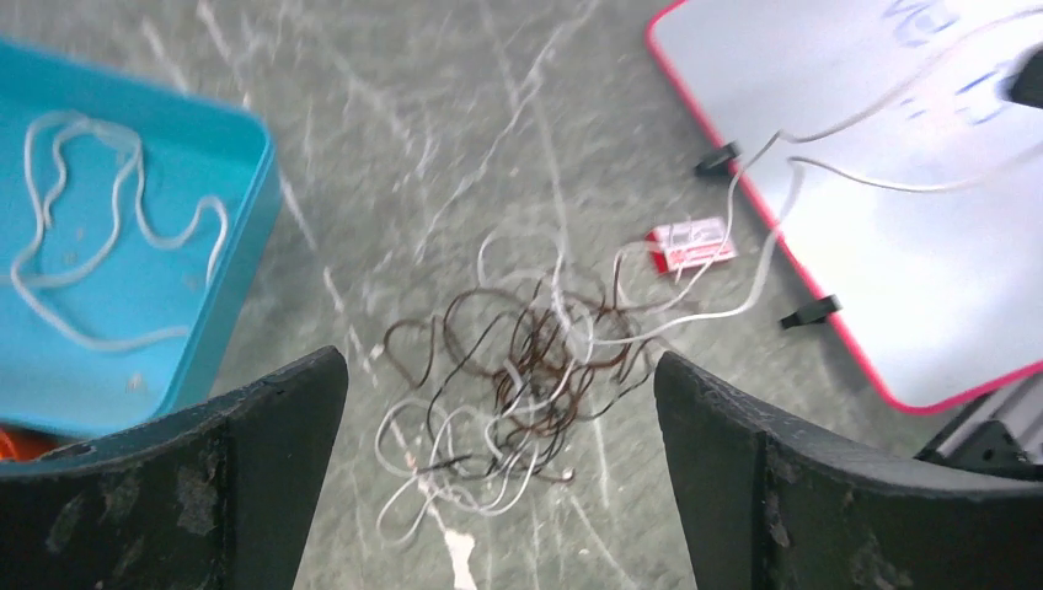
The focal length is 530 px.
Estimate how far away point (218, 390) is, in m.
0.29
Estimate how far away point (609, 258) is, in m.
0.41
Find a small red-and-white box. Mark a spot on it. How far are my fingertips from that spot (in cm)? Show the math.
Where the fingertips would meet: at (498, 360), depth: about 14.9 cm
Small red-and-white box: at (685, 240), depth: about 42.2 cm
Ahead = object depth - fingertip depth = 42.2 - 14.9 = 27.3 cm
Right of the fingertips: about 13.8 cm
Down from the fingertips: about -6.4 cm
Total distance = sqrt(ahead^2 + right^2 + down^2) = sqrt(27.3^2 + 13.8^2 + (-6.4)^2) = 31.3 cm
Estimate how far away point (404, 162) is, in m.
0.39
